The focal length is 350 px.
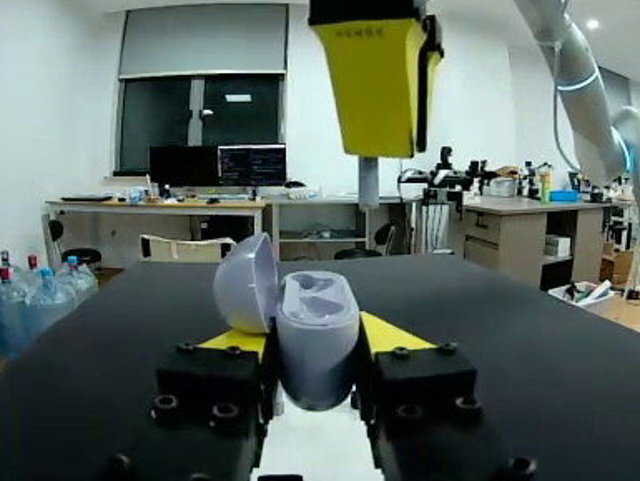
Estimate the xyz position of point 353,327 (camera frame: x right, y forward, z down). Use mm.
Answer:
(11, 114, 29)

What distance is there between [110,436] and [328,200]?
2282 millimetres

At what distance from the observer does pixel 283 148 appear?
262.7cm

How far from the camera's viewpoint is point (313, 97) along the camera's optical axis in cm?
279.2

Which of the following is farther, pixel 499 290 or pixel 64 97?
pixel 64 97

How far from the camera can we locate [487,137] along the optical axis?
288.3cm

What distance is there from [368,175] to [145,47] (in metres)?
3.379

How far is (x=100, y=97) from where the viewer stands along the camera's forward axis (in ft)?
8.273

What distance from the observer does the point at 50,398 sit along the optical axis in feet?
0.680

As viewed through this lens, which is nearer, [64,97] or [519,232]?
[519,232]

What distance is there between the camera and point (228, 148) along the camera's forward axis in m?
2.588

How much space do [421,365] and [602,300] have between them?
1.996 m

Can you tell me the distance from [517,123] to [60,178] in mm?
4177

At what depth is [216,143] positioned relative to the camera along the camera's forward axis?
2886mm

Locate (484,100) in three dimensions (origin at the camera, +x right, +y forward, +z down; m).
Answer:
(1.553, 2.819, -1.248)

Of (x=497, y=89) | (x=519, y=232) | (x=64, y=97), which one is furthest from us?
(x=497, y=89)

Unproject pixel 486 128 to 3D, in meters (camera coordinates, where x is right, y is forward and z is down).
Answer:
(1.553, 2.866, -0.982)

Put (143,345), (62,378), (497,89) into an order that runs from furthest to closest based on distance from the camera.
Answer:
(497,89) > (143,345) > (62,378)

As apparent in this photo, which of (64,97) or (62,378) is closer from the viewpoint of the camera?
(62,378)

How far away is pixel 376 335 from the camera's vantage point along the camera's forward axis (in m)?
0.112

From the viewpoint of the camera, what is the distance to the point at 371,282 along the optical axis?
57.5cm

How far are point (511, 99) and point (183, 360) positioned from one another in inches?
142.77

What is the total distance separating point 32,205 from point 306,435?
257.3 centimetres
